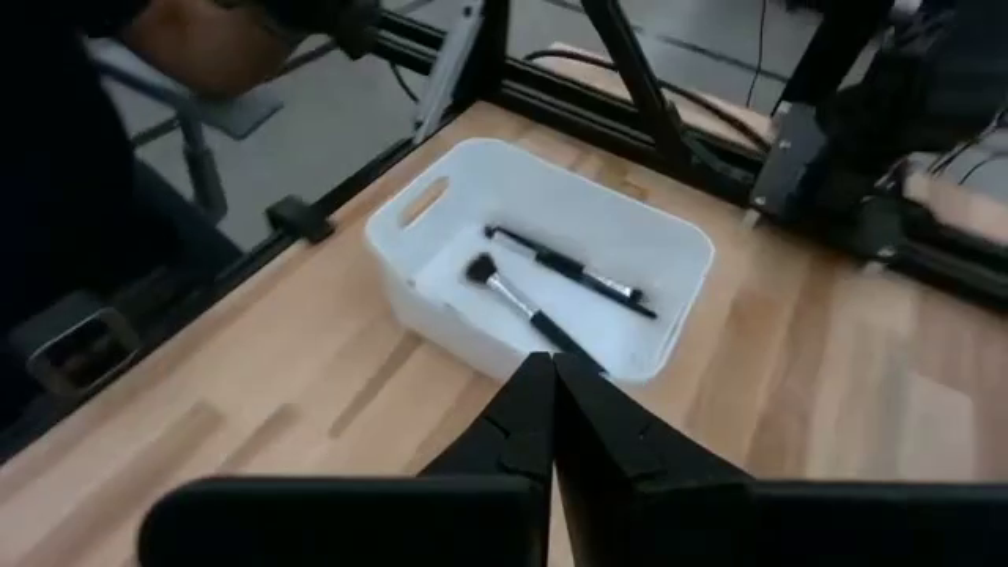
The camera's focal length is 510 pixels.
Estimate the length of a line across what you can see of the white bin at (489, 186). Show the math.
Actual size ≈ 15.5 cm
Edge pixels: (484, 371), (570, 171)
Size in pixels = √((570 - 484)² + (371 - 171)²) = 218 px
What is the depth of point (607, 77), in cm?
61.3
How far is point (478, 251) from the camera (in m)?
0.414
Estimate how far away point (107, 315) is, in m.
0.299
